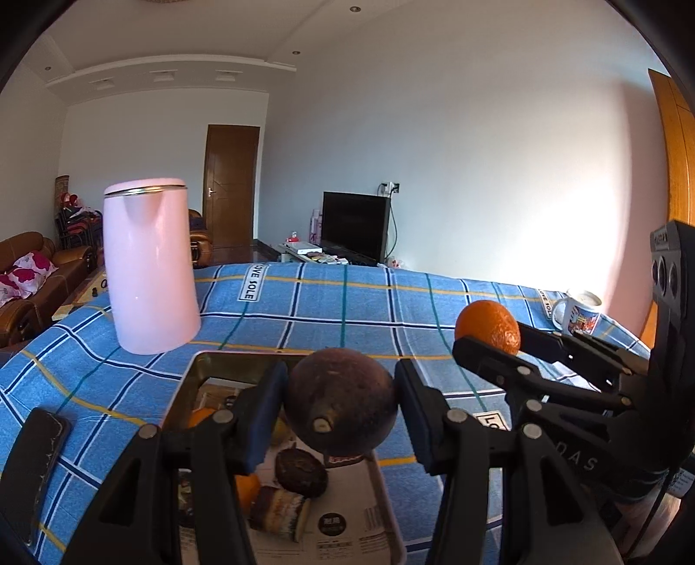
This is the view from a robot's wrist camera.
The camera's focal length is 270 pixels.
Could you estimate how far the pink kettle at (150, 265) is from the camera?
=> 25.3 centimeters.
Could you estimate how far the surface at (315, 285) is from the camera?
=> 44.3 centimeters.
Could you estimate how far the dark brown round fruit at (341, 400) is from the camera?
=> 9.0 centimeters.
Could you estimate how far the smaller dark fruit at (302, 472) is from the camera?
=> 14.9 centimeters.
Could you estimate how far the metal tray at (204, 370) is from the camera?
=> 23.6 centimeters.
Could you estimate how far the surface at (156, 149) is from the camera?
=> 277.2 centimeters.
